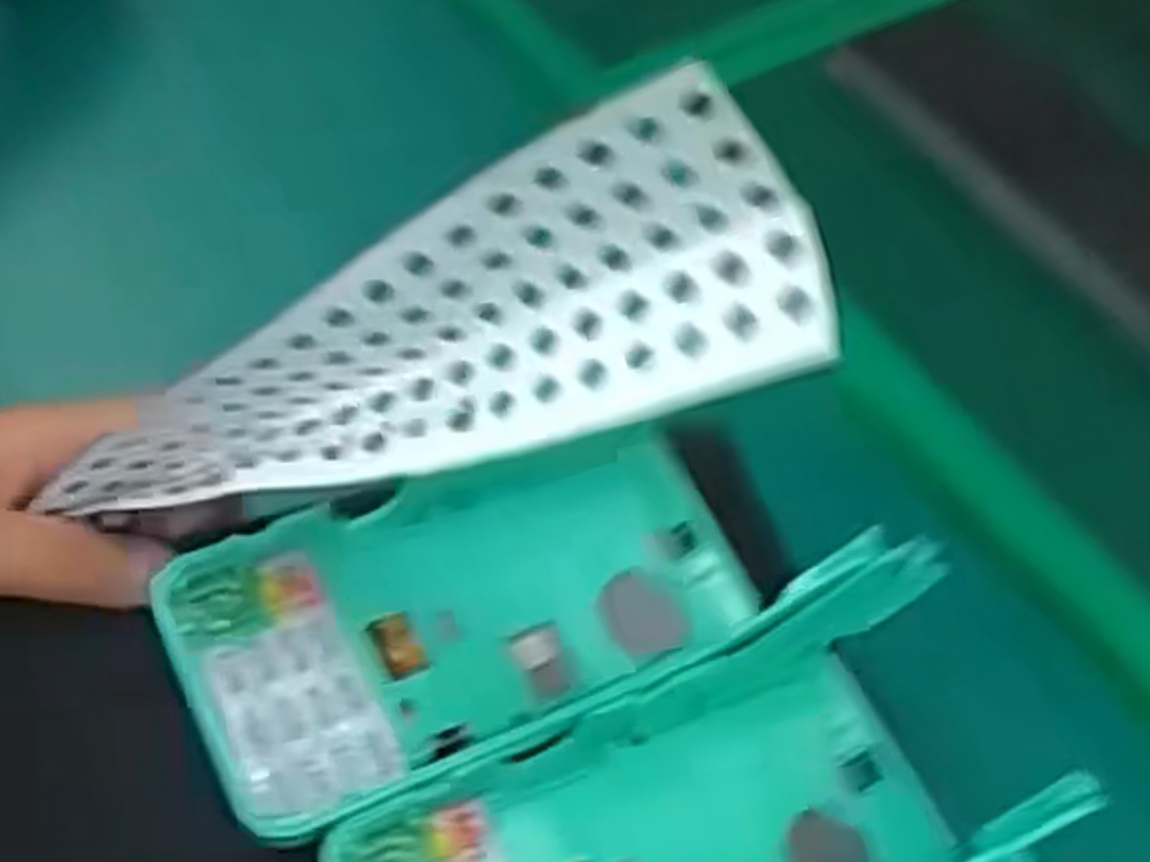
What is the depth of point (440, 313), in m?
0.27
